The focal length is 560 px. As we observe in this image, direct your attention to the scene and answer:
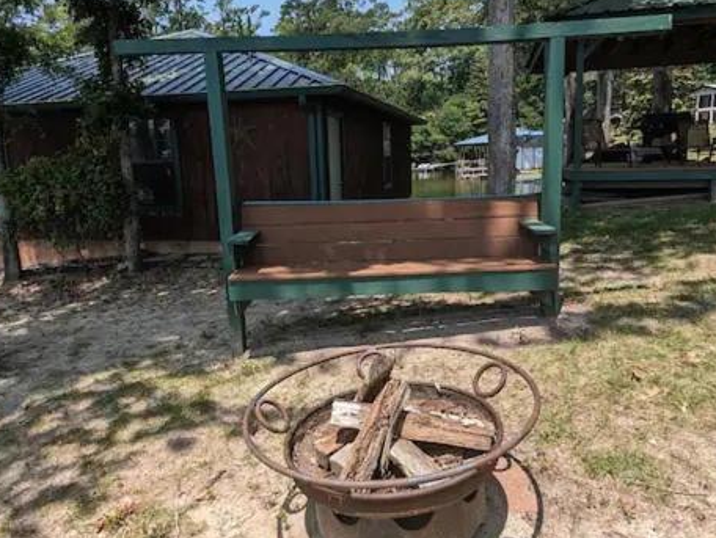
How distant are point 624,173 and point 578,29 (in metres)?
5.59

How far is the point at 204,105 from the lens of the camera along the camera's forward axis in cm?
848

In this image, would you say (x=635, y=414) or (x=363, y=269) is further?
(x=363, y=269)

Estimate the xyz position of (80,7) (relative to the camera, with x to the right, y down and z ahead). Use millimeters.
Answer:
(-3445, -3274, 6883)

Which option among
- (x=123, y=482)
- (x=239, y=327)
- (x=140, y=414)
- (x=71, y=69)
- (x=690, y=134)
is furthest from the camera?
(x=690, y=134)

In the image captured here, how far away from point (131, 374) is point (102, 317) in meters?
2.13

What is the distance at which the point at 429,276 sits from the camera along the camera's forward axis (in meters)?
3.97

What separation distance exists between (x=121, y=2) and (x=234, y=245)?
15.6ft

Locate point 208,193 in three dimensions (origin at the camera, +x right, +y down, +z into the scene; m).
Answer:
(-2.36, -1.20, 8.82)

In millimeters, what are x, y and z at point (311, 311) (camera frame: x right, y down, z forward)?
(-421, 380, 5184)

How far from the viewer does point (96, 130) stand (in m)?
7.34

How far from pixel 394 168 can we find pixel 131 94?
26.9ft

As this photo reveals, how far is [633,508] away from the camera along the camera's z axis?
224 centimetres

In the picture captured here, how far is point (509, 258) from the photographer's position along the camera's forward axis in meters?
4.46

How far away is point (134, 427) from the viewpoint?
3.25m

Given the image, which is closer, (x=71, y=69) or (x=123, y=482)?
(x=123, y=482)

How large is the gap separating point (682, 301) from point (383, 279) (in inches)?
93.7

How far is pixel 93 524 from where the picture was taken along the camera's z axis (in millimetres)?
2448

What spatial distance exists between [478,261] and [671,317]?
4.72ft

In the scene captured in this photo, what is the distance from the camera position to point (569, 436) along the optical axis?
2.74 m

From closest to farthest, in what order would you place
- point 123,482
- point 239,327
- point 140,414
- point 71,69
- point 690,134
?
1. point 123,482
2. point 140,414
3. point 239,327
4. point 71,69
5. point 690,134

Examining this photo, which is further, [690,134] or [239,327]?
[690,134]

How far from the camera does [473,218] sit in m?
4.50
